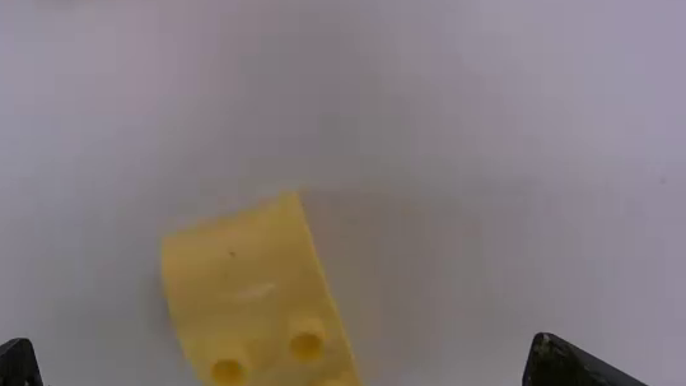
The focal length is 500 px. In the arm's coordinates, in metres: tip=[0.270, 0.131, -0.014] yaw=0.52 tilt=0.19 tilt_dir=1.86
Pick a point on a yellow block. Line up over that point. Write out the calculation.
Yellow block: pixel (266, 329)
Spot straight below the gripper: (283, 358)
Offset right in the image ~ -0.002 m
Offset up in the image ~ 0.006 m
Image right, in the arm's axes = (cos(yaw), sin(yaw)) = (cos(0.52), sin(0.52)) = (0.868, 0.497)
Image up, in the arm's axes = (-sin(yaw), cos(yaw)) = (-0.497, 0.868)
Move = offset right * image right + offset up * image up = -0.002 * (0.868, 0.497) + 0.006 * (-0.497, 0.868) = (-0.005, 0.004) m
Target = tip + move = (0.270, 0.131) + (-0.005, 0.004) = (0.265, 0.135) m
Length of the move = sqrt((-0.005)**2 + 0.004**2) = 0.006 m
Lined up before moving (within 0.02 m)? 0.006 < 0.02, so yes
